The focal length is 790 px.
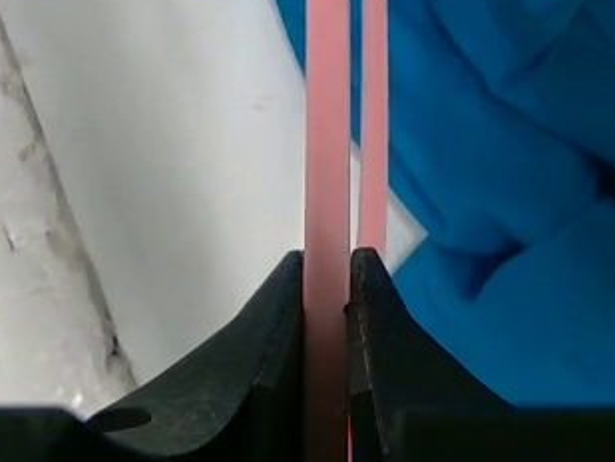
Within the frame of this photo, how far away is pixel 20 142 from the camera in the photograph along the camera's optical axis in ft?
1.17

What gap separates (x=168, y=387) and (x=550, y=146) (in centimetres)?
24.9

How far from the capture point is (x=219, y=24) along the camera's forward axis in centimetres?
34.8

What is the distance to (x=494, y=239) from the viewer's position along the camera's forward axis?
0.32m

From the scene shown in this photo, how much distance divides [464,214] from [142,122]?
14.7cm

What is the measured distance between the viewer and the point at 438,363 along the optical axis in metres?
0.09

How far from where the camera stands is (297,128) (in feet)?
1.13

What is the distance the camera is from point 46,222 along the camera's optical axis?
13.98 inches

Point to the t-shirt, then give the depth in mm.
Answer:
(538, 22), 300 mm

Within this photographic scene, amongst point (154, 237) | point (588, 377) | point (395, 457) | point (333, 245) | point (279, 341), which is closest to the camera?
point (395, 457)

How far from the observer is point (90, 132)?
35.3 cm

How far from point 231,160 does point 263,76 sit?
0.129 feet

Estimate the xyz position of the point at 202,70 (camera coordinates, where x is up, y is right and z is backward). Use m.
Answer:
(0.071, -0.047, -0.349)

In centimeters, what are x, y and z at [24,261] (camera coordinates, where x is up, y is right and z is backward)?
(-1.3, -12.4, -35.6)

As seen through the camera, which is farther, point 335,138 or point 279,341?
point 335,138

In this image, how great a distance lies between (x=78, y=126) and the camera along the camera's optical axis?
0.35m

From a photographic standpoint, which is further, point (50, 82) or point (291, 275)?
point (50, 82)

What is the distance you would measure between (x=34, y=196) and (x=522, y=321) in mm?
216
